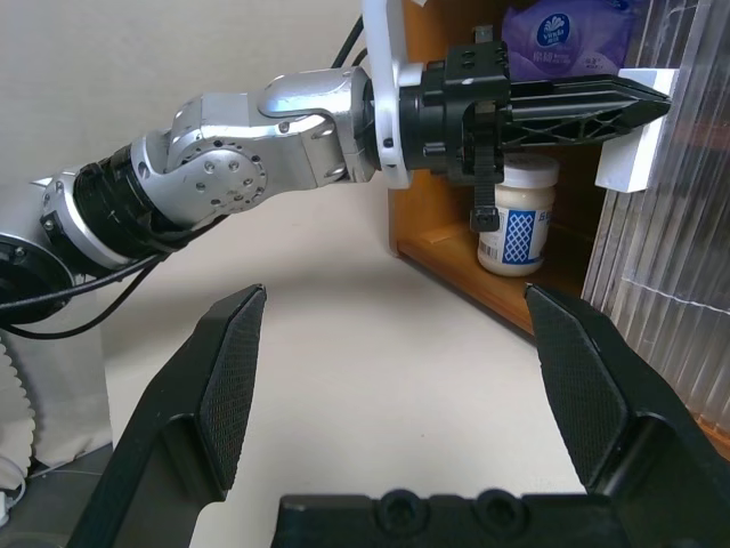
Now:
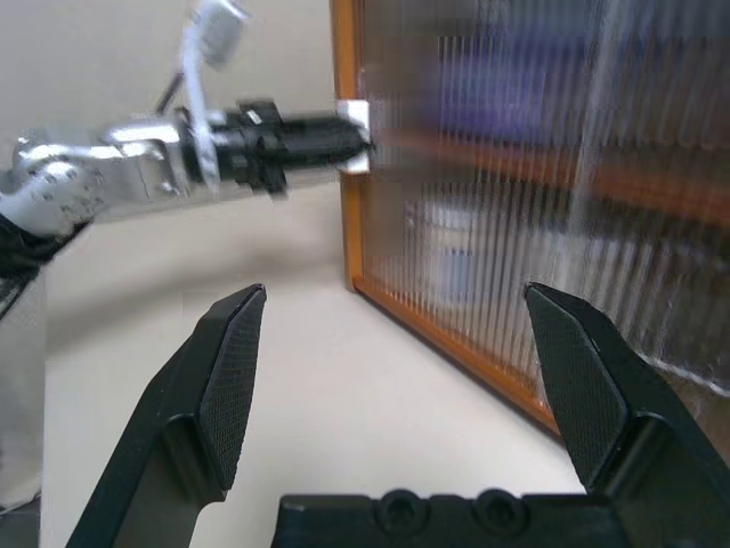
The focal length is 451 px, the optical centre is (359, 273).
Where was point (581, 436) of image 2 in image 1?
on the gripper
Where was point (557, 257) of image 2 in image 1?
[631, 218]
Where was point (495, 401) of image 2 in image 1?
hidden
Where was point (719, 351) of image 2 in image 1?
out of view
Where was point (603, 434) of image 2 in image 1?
on the gripper
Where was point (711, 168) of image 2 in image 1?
out of view
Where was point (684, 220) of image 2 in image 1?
out of view
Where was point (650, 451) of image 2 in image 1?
on the gripper
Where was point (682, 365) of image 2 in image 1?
out of view
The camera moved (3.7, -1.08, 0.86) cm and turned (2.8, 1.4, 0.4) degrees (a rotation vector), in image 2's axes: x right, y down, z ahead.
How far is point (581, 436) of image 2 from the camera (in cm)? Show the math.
Match in image 1: it moves with the camera, so can't triangulate
Depth by eye ≈ 8.0 cm
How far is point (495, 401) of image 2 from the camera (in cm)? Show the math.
Match in image 1: hidden, so can't triangulate
Depth by eye ≈ 31.7 cm
